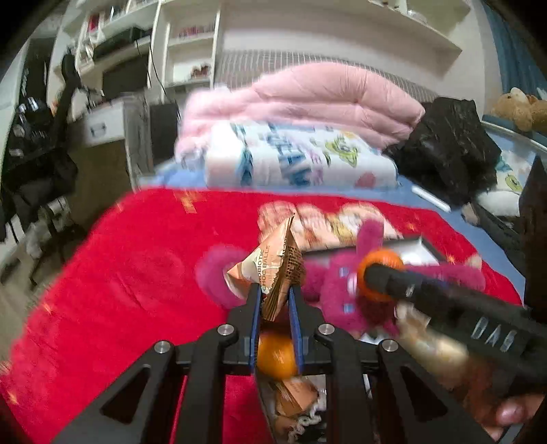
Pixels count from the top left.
From the lens, the spot at pixel <318, 220> is about 0.383 m away.
The distance separating the spot at pixel <301, 152> and the spot at pixel <205, 225> is roughly 0.336 m.
Along the camera's viewing axis, the spot at pixel <327, 224> is 0.374 m out.
The z-distance from the camera to the spot at pixel <205, 225> is 0.333 m.
From the lens, the spot at pixel <154, 103> is about 0.726 m away.
The camera is separated from the spot at pixel <293, 160> by 0.502 m.
The camera is separated from the spot at pixel <301, 152> by 0.524 m.
